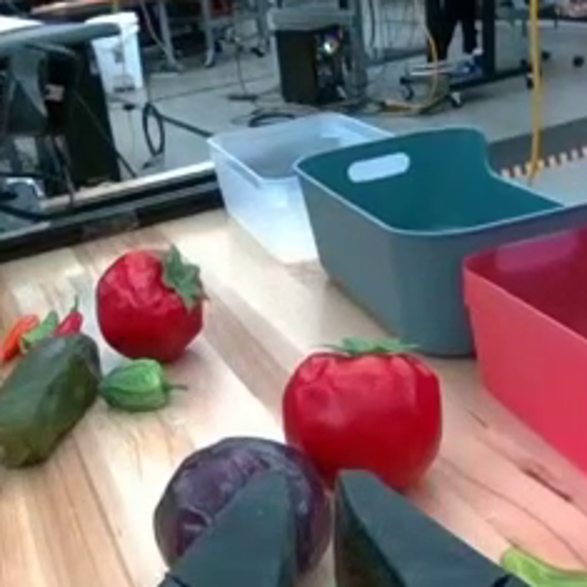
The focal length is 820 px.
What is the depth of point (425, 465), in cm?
33.9
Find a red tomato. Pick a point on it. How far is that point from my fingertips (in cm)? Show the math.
Where the fingertips would meet: pixel (316, 510), depth ≈ 10.9 cm
Red tomato: pixel (360, 403), depth ≈ 32.3 cm
Forward = object depth − fingertip depth = 32.3 − 10.9 = 21.4 cm
Right of the fingertips ≈ 3.8 cm
Down from the fingertips ≈ -0.6 cm
Distance = √(forward² + right² + down²) = √(21.4² + 3.8² + (-0.6)²) = 21.7 cm
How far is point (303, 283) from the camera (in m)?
0.58
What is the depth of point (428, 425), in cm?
33.0
